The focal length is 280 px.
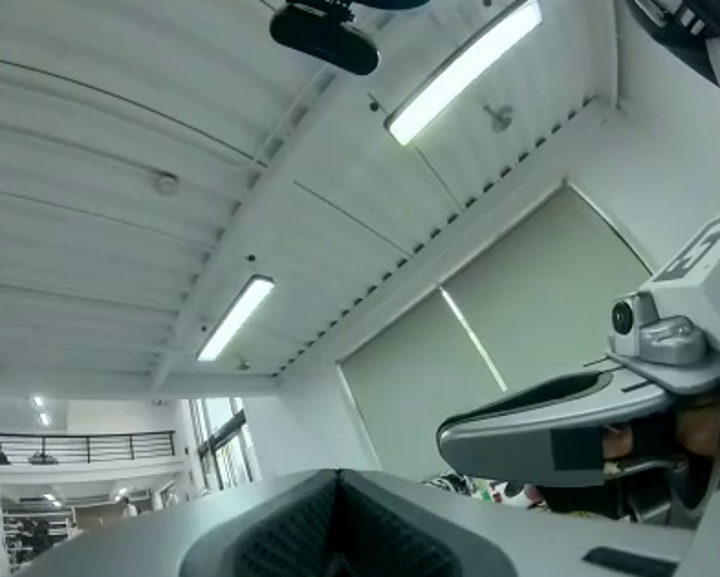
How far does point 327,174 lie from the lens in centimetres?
243.8

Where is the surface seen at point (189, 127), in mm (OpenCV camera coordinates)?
(-1113, -1149, 1615)

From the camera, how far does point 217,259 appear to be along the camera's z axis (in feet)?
7.728

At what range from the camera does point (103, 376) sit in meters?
2.725

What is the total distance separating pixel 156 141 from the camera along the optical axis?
5.094 ft

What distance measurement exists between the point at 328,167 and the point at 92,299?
2590 millimetres

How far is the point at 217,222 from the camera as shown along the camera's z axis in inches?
88.91

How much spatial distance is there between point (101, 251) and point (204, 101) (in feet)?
4.883

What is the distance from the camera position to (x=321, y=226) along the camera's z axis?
9.347ft

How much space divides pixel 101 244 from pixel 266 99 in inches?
68.29

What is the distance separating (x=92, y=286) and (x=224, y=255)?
1347mm

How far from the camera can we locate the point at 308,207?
2604mm

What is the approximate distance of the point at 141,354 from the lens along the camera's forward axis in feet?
9.580

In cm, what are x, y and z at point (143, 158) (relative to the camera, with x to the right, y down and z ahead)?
(-145.8, -97.9, 157.4)

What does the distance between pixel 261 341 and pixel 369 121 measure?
318.4 centimetres

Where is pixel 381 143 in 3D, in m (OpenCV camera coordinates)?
(0.205, -1.298, 2.419)

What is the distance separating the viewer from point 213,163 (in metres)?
1.884
